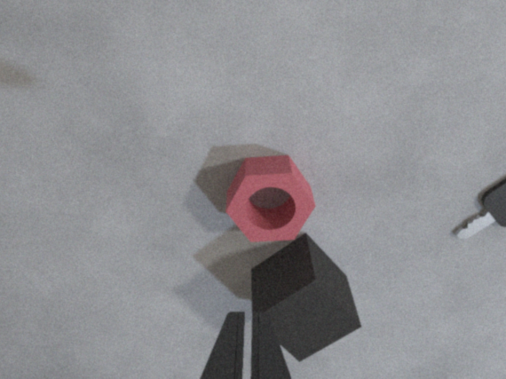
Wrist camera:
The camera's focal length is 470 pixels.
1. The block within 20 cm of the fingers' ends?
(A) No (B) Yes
(B) Yes
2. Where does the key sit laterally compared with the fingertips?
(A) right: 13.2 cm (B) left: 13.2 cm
(A) right: 13.2 cm
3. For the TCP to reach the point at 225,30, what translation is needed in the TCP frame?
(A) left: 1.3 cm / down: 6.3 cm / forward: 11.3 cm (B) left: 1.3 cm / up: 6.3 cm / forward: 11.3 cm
(B) left: 1.3 cm / up: 6.3 cm / forward: 11.3 cm
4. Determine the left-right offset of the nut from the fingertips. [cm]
right: 1.0 cm
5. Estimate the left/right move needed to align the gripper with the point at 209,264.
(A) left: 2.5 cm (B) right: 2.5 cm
(A) left: 2.5 cm
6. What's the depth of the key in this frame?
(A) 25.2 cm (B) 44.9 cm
(A) 25.2 cm
